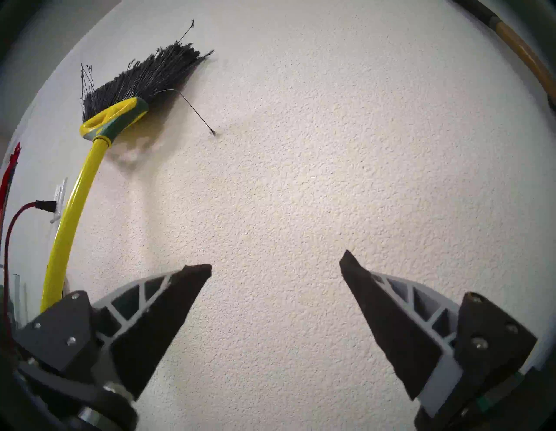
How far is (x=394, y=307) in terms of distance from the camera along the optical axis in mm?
69

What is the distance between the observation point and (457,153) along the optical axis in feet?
0.668

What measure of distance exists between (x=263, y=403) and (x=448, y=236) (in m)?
0.260

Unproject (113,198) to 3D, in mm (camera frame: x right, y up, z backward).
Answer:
(-304, 24, -366)

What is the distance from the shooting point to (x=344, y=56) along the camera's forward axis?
285mm

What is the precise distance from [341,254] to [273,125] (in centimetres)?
19.4

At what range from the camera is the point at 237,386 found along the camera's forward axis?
0.211 metres

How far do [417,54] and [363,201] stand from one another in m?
0.238

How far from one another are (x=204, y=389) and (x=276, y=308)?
0.457ft

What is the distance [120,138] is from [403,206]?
534 mm

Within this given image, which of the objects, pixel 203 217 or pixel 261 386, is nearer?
pixel 261 386

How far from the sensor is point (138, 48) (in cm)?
55.6

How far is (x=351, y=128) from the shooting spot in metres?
0.252

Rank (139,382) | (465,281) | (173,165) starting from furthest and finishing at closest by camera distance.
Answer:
(173,165) > (465,281) > (139,382)

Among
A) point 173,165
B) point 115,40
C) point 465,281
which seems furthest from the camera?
point 115,40

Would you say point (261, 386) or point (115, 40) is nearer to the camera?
point (261, 386)

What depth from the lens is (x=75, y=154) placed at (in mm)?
491

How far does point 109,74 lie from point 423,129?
87.5 cm

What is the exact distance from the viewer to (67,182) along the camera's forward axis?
0.466m

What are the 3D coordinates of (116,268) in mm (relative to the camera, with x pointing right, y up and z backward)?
(-262, -94, -317)

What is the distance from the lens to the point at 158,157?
35.1cm

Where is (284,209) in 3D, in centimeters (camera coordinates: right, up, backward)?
(1.1, 0.2, -25.1)
